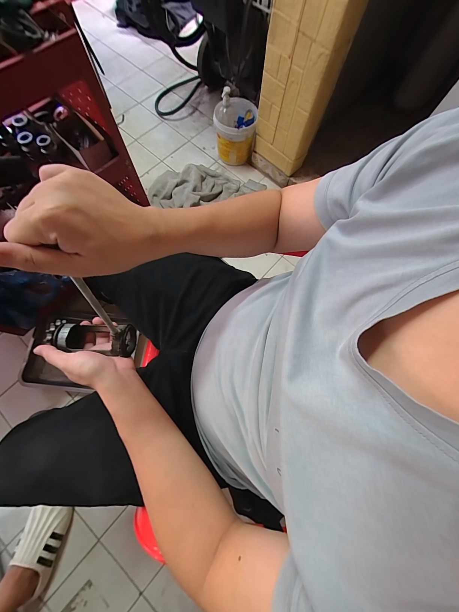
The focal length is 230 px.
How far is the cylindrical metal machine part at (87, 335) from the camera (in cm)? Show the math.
Edges: (44, 335), (136, 341)
True size ≈ 13.7 cm
Size in the image = √((136 - 44)² + (341 - 335)²) = 92 px
Depth = focal length × true size / size in the image = 230 × 13.7 / 92 = 34.2 cm
